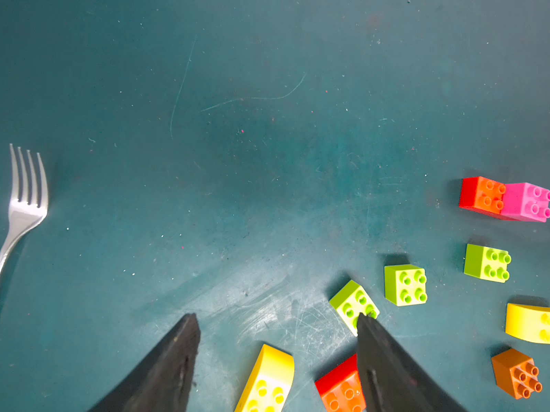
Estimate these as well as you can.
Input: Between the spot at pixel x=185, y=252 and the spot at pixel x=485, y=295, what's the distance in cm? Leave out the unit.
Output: 32.2
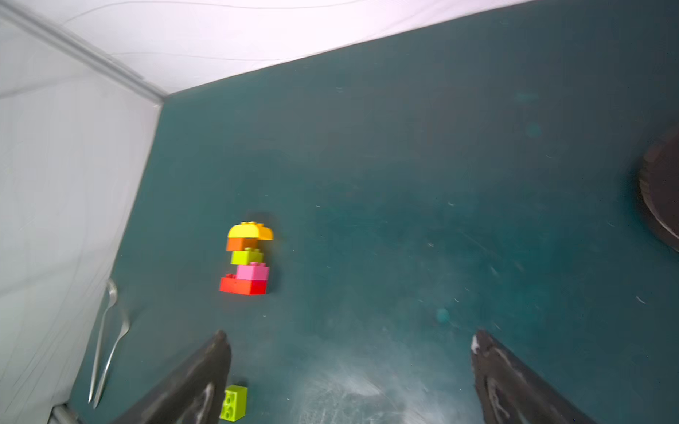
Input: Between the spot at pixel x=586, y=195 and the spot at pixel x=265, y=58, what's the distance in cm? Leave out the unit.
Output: 54.7
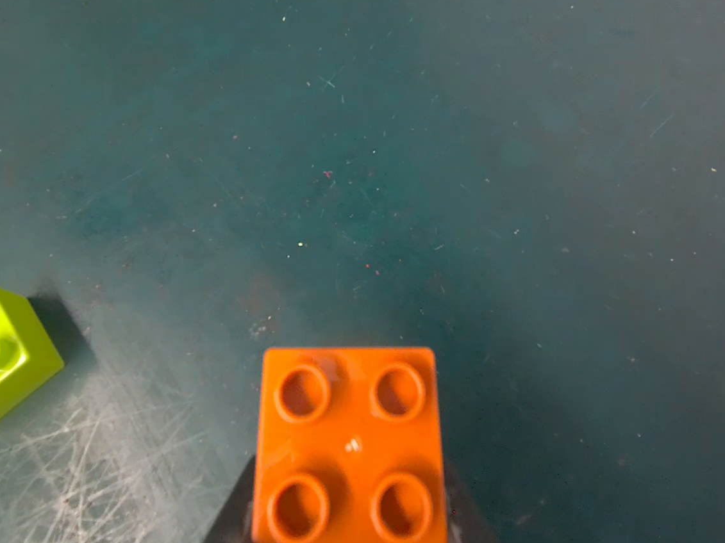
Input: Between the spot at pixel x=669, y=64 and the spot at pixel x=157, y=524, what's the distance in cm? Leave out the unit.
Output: 28.1
